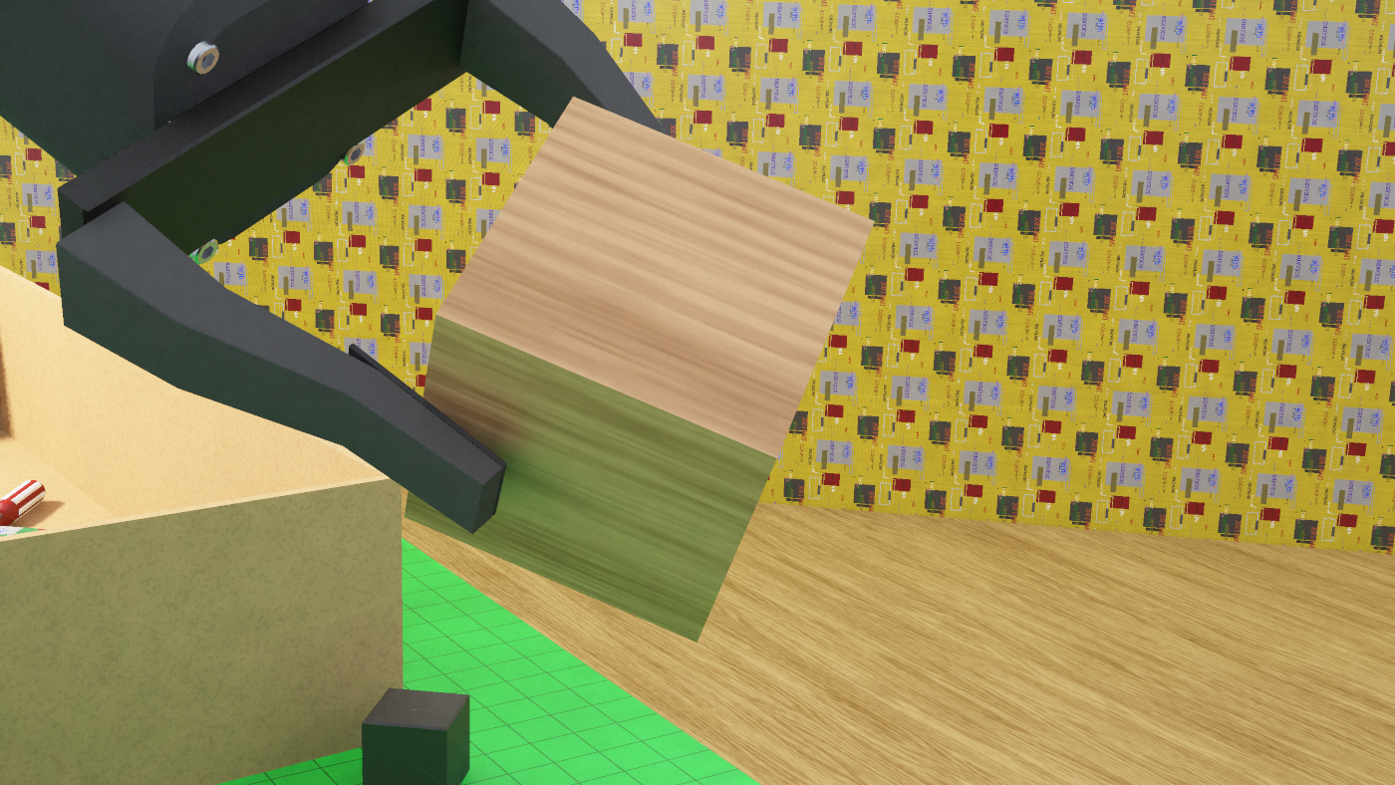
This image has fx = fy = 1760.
Input: I'm trying to tell which is farther from the camera, the spot at pixel (159, 524) or the block at pixel (636, 359).
Output: The spot at pixel (159, 524)
Input: which of the spot at pixel (405, 675) and the spot at pixel (992, 235) does the camera see from farther away
Output: The spot at pixel (992, 235)
Input: quick q: the spot at pixel (296, 640) farther from cam than the spot at pixel (534, 360)?
Output: Yes
Input: How far is the spot at pixel (405, 675) located from the block at pixel (636, 359)?
Output: 643 mm
Input: depth from camera for the spot at pixel (109, 337)
Output: 251 mm
